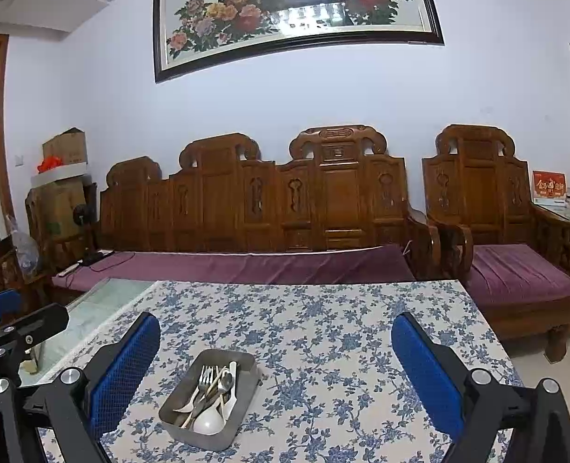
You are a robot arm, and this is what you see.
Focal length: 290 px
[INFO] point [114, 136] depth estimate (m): 1.80
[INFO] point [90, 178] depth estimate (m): 1.95
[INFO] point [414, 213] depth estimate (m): 1.22
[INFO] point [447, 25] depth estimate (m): 1.14
